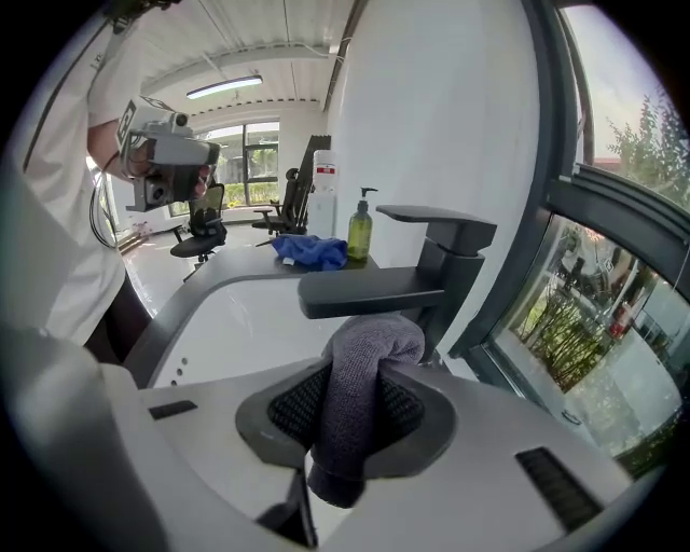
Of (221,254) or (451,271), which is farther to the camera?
(221,254)

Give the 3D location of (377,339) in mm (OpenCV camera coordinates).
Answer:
(18, 38, 96)

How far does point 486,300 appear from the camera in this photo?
0.40m

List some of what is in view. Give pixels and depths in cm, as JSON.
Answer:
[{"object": "cloth", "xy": [361, 377], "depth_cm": 7.8}]

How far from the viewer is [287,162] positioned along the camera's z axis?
10.008 feet

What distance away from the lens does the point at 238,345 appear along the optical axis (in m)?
0.21

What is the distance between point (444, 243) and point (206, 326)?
13.73 inches

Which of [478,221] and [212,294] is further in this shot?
[212,294]

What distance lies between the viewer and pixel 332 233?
75.70 inches

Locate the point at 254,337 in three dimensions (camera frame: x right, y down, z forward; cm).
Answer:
(-14.3, 9.2, 22.2)

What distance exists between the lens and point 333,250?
403 millimetres

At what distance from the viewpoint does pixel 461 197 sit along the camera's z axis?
0.25 meters

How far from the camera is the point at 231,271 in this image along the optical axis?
0.35 metres

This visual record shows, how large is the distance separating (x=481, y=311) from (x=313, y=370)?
54.8 cm

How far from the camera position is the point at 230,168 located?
3191 mm

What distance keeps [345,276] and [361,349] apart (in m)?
0.06

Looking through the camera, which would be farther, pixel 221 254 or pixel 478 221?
pixel 221 254

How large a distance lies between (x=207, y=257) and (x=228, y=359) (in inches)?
78.20
